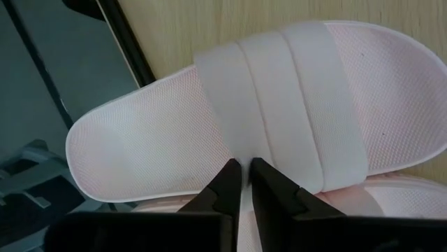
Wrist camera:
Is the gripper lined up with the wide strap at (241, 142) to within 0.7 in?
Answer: Yes
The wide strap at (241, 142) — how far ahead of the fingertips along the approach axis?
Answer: About 1.4 cm
